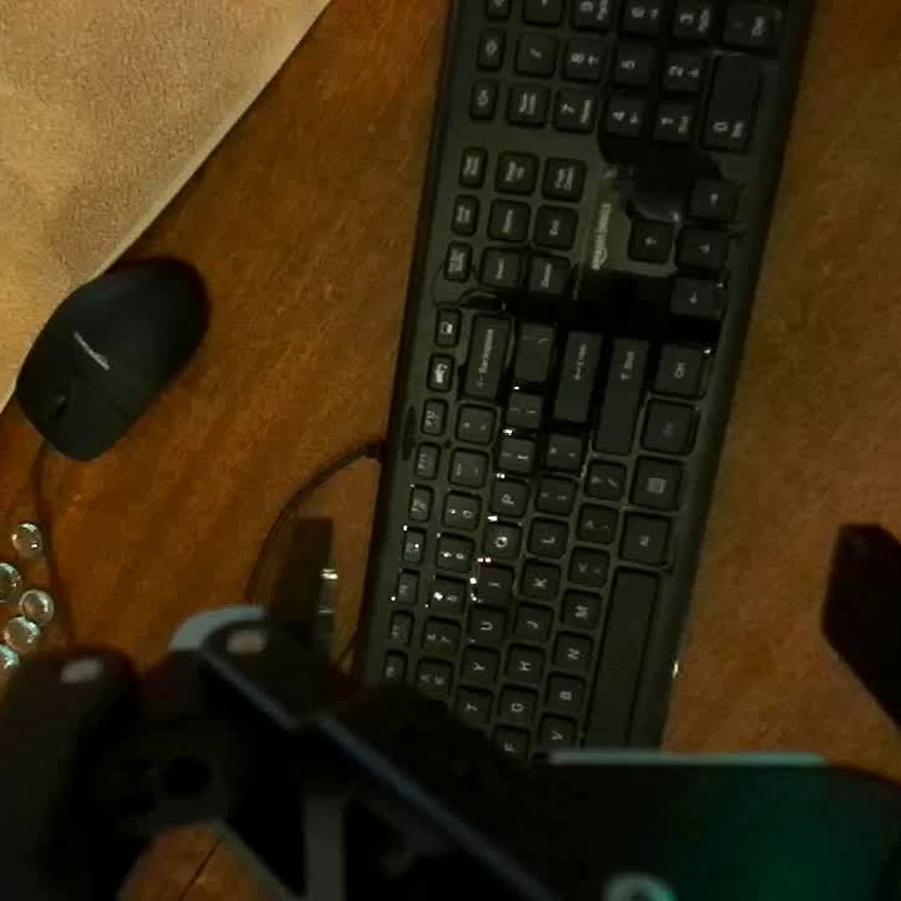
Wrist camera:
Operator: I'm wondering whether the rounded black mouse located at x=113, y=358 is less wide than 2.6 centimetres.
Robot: No.
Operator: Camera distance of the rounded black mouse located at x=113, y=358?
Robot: 41.2 centimetres.
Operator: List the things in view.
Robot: Keyboard, mouse, cables, clear beads, tan cloth-like item, gripper parts
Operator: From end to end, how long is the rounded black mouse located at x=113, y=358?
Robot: 10.7 centimetres.
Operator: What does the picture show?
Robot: A gripper's dark parts are in front of a wooden surface holding a keyboard, a mouse, some clear glass beads and a tan cloth-like item.
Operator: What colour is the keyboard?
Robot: Black
